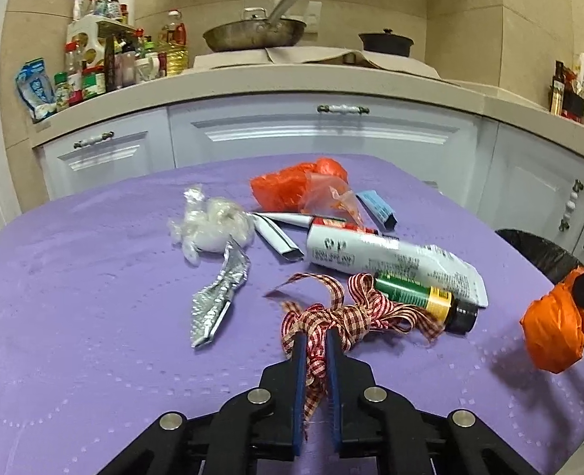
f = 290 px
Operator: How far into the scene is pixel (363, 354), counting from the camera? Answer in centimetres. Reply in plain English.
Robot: From the lens, pixel (363, 354) is about 14.3 centimeters away.
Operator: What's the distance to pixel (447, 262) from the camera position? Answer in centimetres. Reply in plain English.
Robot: The camera is separated from pixel (447, 262) by 17.4 centimeters.
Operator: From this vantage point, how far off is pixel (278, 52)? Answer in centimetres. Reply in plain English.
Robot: In this image, the depth of pixel (278, 52) is roughly 63.2 centimeters.
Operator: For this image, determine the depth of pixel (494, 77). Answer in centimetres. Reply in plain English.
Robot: The camera sees pixel (494, 77) at a depth of 63.7 centimeters.
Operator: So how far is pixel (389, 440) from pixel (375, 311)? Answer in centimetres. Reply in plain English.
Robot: The segment joining pixel (389, 440) and pixel (375, 311) has a length of 8.4 centimeters.
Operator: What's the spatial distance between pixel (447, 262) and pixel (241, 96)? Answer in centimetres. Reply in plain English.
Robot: The distance from pixel (447, 262) to pixel (241, 96) is 55.2 centimeters.
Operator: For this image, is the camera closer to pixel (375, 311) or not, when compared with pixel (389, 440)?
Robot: nope
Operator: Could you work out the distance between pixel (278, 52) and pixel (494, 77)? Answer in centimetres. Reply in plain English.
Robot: The straight-line distance between pixel (278, 52) and pixel (494, 77) is 67.1 centimeters.
